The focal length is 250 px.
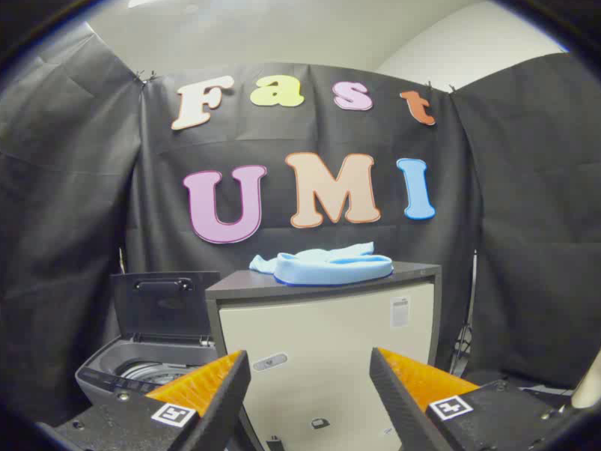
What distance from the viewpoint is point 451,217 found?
92.3 centimetres

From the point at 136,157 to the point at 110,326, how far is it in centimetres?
71.5

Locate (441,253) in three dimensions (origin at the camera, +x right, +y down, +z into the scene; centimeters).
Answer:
(59.2, 12.1, 90.2)

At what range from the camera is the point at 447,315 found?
0.93m

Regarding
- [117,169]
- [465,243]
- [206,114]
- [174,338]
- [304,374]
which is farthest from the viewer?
[465,243]

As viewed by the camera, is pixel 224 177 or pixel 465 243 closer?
pixel 224 177

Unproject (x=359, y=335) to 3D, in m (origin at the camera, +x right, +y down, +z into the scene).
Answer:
(0.085, 0.180, 0.313)

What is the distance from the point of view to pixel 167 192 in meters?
0.83

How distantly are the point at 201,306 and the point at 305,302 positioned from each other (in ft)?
1.28

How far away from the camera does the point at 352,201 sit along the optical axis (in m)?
0.87

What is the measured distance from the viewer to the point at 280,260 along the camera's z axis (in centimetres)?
33.7

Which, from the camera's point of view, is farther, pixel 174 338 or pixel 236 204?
pixel 236 204

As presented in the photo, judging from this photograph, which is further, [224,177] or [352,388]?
[224,177]

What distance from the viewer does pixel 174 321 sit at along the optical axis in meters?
0.55

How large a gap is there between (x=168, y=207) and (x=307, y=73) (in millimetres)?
891

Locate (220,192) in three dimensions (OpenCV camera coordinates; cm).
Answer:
(-28.4, -14.1, 83.7)

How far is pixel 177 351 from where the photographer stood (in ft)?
1.64

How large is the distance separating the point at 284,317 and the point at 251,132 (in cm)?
78.6

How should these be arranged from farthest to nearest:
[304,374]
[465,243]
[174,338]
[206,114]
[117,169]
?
[465,243], [206,114], [117,169], [174,338], [304,374]

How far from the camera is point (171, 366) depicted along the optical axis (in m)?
0.49

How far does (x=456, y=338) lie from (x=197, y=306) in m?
1.22

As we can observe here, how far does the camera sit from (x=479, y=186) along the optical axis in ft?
3.23

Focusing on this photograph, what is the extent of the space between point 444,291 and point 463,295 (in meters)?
0.15
